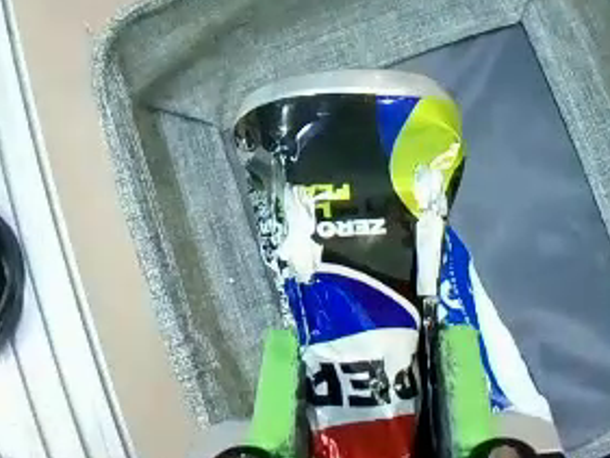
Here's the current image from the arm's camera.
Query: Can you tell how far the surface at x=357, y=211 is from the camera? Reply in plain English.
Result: Roughly 0.13 m.
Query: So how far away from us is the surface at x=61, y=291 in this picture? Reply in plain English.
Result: Roughly 0.54 m from the viewpoint.
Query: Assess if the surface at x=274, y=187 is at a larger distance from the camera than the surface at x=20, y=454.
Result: nope
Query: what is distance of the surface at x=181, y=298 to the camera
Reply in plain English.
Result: The surface at x=181, y=298 sits about 0.31 m away.
